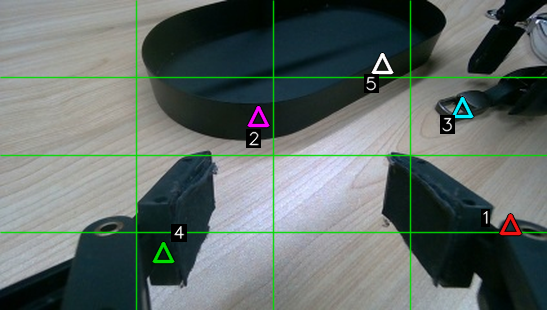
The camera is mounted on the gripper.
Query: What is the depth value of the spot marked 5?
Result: 21.3 cm
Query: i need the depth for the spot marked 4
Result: 7.0 cm
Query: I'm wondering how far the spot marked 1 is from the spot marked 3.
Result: 19.1 cm
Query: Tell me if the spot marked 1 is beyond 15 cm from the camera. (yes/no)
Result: no
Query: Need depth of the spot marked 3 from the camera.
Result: 21.8 cm
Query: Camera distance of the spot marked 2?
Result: 17.3 cm
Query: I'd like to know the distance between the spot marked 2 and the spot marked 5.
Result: 11.0 cm
